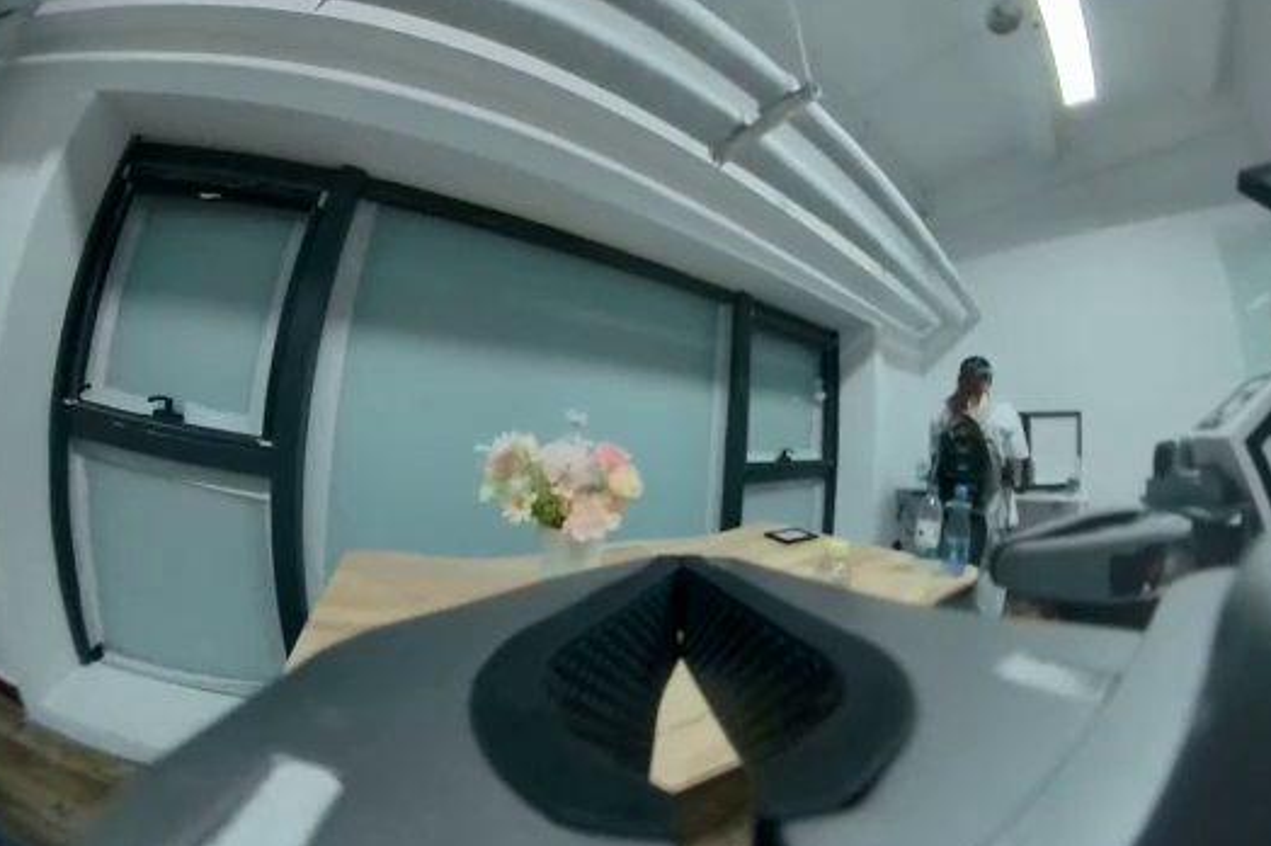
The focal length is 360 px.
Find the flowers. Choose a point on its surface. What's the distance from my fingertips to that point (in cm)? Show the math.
Where the fingertips would meet: pixel (698, 551), depth ~ 11.0 cm
Flowers: pixel (559, 478), depth ~ 36.0 cm
Ahead = object depth - fingertip depth = 36.0 - 11.0 = 25.0 cm
Right of the fingertips ~ -12.5 cm
Down from the fingertips ~ 4.5 cm
Straight-line distance = sqrt(ahead**2 + right**2 + down**2) = sqrt(25.0**2 + (-12.5)**2 + 4.5**2) = 28.3 cm
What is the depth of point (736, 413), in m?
1.729
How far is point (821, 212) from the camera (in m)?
1.391
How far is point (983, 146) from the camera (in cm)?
203.8
